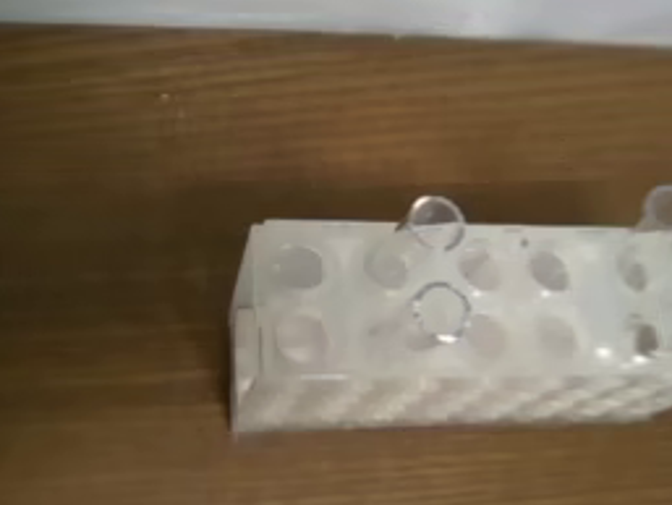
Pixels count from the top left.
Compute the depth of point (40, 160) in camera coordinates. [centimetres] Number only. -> 36.1
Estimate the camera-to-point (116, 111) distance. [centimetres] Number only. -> 37.8
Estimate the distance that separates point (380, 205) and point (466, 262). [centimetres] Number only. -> 11.1
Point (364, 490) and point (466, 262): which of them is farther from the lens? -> point (364, 490)
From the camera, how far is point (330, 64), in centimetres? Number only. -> 40.8
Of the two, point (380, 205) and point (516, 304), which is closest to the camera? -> point (516, 304)
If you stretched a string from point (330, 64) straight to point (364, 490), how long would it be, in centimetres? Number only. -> 19.8
